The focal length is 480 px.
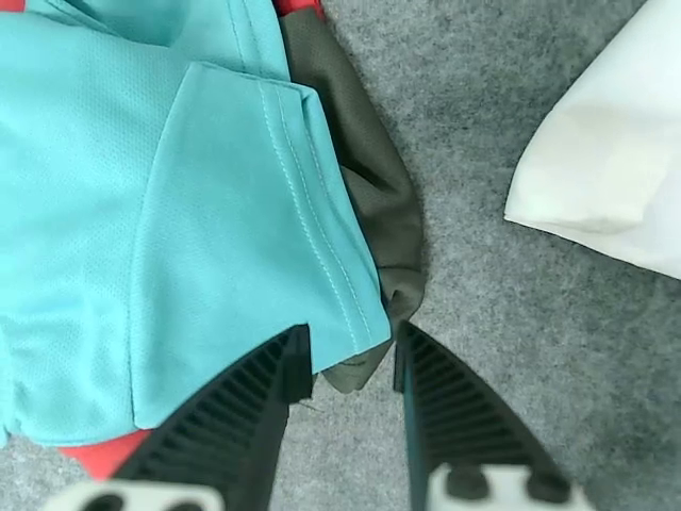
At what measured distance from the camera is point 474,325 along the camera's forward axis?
23.5 cm

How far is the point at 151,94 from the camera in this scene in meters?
0.163

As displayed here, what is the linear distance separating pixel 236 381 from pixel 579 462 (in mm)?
214

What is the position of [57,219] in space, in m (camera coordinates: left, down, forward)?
(0.096, -0.013, 0.165)

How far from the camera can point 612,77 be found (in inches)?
7.98

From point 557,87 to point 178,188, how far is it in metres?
0.168

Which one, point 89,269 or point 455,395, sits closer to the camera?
point 455,395

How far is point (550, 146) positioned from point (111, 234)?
0.589 feet

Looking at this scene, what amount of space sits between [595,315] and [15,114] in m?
0.253

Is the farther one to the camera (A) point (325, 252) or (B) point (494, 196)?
(B) point (494, 196)

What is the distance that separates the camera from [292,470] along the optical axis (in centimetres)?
25.5

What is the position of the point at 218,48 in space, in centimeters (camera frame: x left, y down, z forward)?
(4.7, -8.2, 19.1)

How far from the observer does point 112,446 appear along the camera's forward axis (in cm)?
16.9

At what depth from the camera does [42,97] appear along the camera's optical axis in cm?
16.0

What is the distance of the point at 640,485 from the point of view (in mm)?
244

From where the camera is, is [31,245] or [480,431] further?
[31,245]

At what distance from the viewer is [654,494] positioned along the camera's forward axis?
0.802 feet
